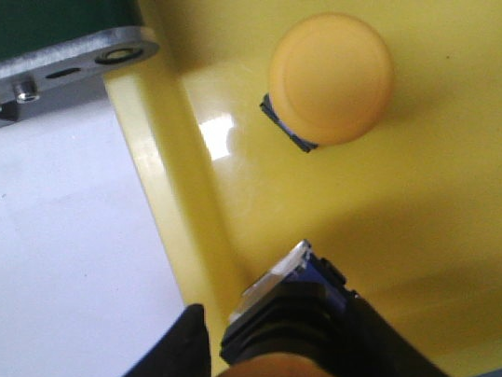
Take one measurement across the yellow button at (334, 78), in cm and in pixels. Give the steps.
Actual size ≈ 3.7 cm
Edges: (269, 78), (392, 78)
Size in the image = 392 − 269 = 123 px
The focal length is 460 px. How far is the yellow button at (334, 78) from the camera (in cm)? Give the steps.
Distance = focal length × actual size ÷ size in the image = 460 × 3.7 ÷ 123 = 13.8 cm
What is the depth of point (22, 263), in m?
0.23
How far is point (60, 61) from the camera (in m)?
0.15
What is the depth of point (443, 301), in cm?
22.7
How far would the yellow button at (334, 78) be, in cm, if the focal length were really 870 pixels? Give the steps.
Distance = focal length × actual size ÷ size in the image = 870 × 3.7 ÷ 123 = 26.2 cm
